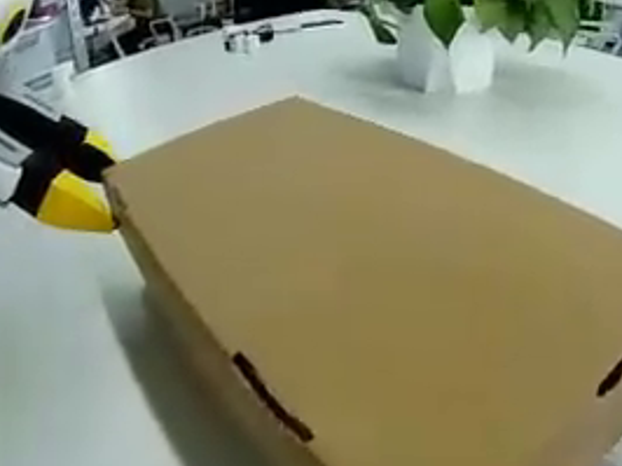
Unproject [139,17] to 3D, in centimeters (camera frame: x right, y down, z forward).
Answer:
(-205.0, -246.9, 504.8)

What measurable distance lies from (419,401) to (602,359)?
55mm

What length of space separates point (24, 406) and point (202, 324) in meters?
0.194

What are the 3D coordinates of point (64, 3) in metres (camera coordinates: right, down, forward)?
(-1.131, -1.025, 1.821)

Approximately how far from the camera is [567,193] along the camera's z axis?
1.249 feet

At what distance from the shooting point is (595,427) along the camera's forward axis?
11.4 centimetres

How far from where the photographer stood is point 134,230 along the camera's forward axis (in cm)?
22.7

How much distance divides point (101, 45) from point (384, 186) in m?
5.705

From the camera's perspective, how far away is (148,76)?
1.078 metres

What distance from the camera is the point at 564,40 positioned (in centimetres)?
52.4

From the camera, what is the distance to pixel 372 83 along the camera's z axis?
2.372 feet

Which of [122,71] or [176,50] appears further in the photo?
[176,50]

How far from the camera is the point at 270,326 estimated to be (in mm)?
151

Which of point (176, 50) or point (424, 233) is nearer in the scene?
point (424, 233)

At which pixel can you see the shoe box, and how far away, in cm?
(401, 298), 15.3 cm

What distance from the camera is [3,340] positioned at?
0.322m

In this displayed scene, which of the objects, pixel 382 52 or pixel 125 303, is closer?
pixel 125 303

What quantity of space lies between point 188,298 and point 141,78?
3.412 ft
